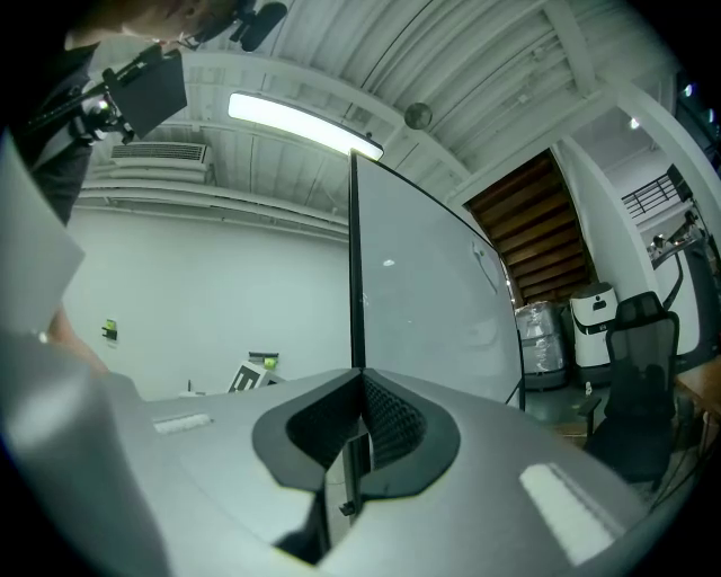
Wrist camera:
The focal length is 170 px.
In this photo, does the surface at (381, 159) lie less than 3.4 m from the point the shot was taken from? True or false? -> true
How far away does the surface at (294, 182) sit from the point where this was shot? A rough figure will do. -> 1.7 m or so.
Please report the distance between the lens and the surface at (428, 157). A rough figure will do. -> Close to 1.5 m.
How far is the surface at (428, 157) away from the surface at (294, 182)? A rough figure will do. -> It's about 1.5 m.
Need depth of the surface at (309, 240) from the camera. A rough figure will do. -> Somewhere near 2.3 m.
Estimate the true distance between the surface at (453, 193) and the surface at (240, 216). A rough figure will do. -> About 2.6 m, straight-line.
